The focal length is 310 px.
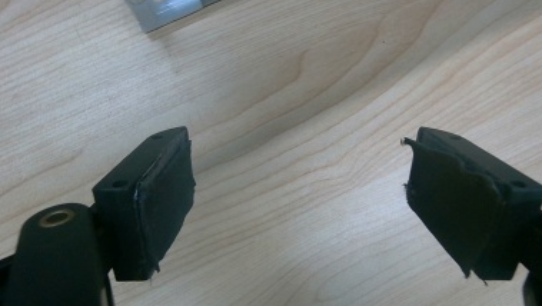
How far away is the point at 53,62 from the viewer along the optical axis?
173mm

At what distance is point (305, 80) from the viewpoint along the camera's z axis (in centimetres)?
18.2

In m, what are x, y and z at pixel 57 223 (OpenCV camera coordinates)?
(-0.046, 0.015, 0.068)

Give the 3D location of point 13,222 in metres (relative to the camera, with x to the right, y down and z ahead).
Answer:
(-0.136, 0.037, 0.167)

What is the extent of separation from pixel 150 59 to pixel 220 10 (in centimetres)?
4.9

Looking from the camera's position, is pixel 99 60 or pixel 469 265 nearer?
pixel 469 265

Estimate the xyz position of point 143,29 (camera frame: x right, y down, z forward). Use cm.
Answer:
(-6.9, -6.7, 17.0)

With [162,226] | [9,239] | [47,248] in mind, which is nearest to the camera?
[47,248]

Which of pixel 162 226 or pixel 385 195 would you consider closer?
pixel 162 226

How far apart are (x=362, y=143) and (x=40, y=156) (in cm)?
17.8

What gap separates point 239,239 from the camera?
0.568 feet

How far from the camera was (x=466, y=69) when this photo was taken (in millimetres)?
189

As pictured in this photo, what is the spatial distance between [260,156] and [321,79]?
0.190ft

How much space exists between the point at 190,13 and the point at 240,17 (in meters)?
0.028

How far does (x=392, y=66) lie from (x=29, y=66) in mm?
206

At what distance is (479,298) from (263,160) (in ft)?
0.500

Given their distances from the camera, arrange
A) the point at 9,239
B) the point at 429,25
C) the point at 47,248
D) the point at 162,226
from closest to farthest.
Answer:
the point at 47,248, the point at 162,226, the point at 9,239, the point at 429,25

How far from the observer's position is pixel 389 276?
0.177m

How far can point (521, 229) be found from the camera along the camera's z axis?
6.8cm

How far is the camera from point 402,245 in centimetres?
17.9

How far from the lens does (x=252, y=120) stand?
0.585ft

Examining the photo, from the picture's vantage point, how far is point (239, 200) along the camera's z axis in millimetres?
175
